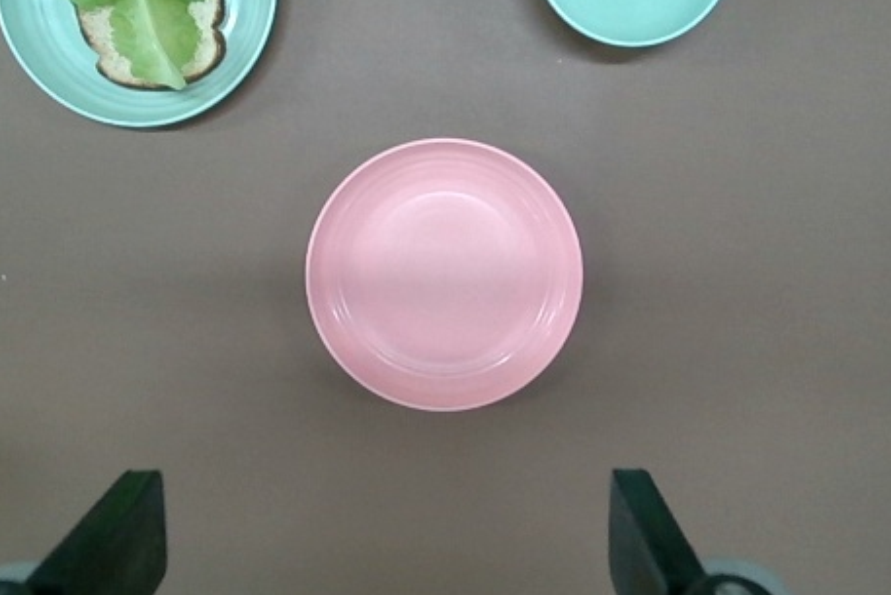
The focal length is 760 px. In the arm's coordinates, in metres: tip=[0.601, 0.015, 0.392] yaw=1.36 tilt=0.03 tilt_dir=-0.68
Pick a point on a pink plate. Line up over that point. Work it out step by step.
Pink plate: at (445, 256)
Spot straight below the gripper: (430, 223)
Gap right in the picture: about 0.010 m
Gap up in the picture: about -0.024 m
Picture right, in the arm's axes = (cos(yaw), sin(yaw)) = (cos(1.36), sin(1.36)) = (0.209, 0.978)
Picture up, in the arm's axes = (-sin(yaw), cos(yaw)) = (-0.978, 0.209)
Move = gap right * picture right + gap up * picture up = 0.010 * (0.209, 0.978) + (-0.024) * (-0.978, 0.209) = (0.026, 0.005) m
New position = tip + move = (0.601, 0.015) + (0.026, 0.005) = (0.627, 0.020) m
Distance to move = sqrt(0.026^2 + 0.005^2) = 0.026 m
Lined up before the move (within 0.02 m)? 0.026 >= 0.02, so no
